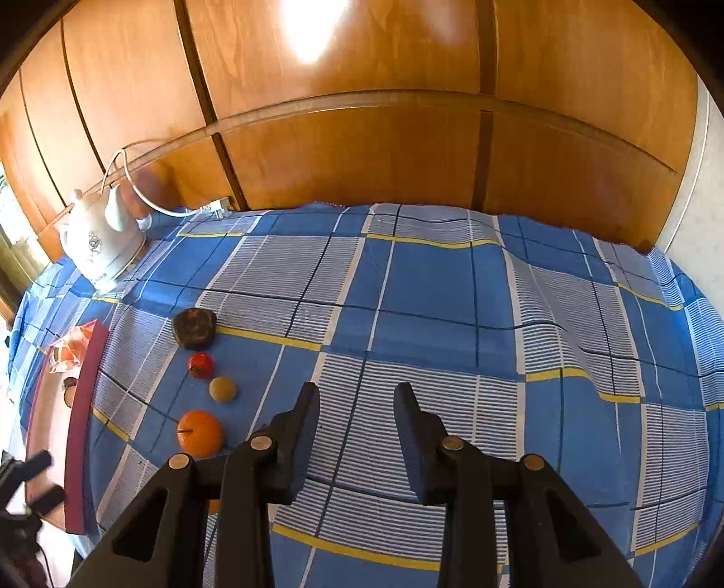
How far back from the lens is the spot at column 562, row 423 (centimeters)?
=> Approximately 16.0 cm.
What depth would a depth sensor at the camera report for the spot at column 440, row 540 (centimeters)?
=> Approximately 13.5 cm.
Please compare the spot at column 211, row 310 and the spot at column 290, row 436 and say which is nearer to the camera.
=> The spot at column 290, row 436.
